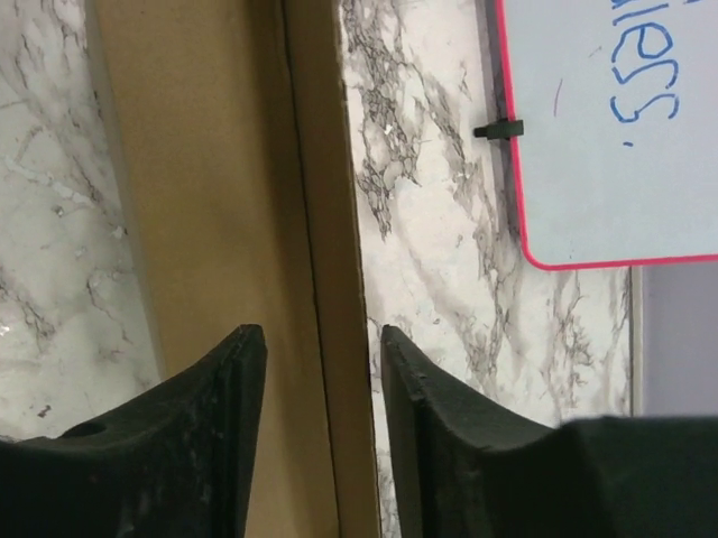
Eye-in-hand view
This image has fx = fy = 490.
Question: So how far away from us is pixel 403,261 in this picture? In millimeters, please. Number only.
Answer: 437

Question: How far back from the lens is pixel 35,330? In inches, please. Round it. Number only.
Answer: 12

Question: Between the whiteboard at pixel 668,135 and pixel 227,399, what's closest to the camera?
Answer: pixel 227,399

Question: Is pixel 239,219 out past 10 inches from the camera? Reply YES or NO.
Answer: NO

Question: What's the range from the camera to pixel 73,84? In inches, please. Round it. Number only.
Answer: 11

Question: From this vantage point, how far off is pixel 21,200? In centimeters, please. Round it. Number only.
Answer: 29

